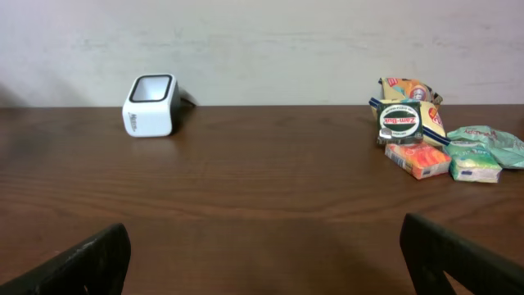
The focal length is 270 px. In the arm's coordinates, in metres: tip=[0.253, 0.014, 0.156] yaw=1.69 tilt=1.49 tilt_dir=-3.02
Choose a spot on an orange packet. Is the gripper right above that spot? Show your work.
Orange packet: pixel (419, 158)
Where the gripper would land: below the picture
Gap right in the picture: about 0.222 m
Gap up in the picture: about 0.256 m
Picture right, in the arm's axes = (cos(yaw), sin(yaw)) = (cos(1.69), sin(1.69)) = (-0.119, 0.993)
Picture up, in the arm's axes = (-sin(yaw), cos(yaw)) = (-0.993, -0.119)
Move = gap right * picture right + gap up * picture up = 0.222 * (-0.119, 0.993) + 0.256 * (-0.993, -0.119) = (-0.281, 0.190) m
Target = tip + move = (0.253, 0.014) + (-0.281, 0.190) = (-0.028, 0.204) m
Length of the move = sqrt((-0.281)^2 + 0.190^2) = 0.339 m
Lined up (within 0.02 m)? 0.339 >= 0.02, so no
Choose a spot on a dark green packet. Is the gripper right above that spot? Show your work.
Dark green packet: pixel (399, 121)
Where the gripper would land: below the picture
Gap right in the picture: about 0.213 m
Gap up in the picture: about 0.316 m
Picture right, in the arm's axes = (cos(yaw), sin(yaw)) = (cos(1.69), sin(1.69)) = (-0.119, 0.993)
Picture up, in the arm's axes = (-sin(yaw), cos(yaw)) = (-0.993, -0.119)
Move = gap right * picture right + gap up * picture up = 0.213 * (-0.119, 0.993) + 0.316 * (-0.993, -0.119) = (-0.339, 0.174) m
Target = tip + move = (0.253, 0.014) + (-0.339, 0.174) = (-0.086, 0.188) m
Length of the move = sqrt((-0.339)^2 + 0.174^2) = 0.381 m
Lined up (within 0.02 m)? 0.381 >= 0.02, so no
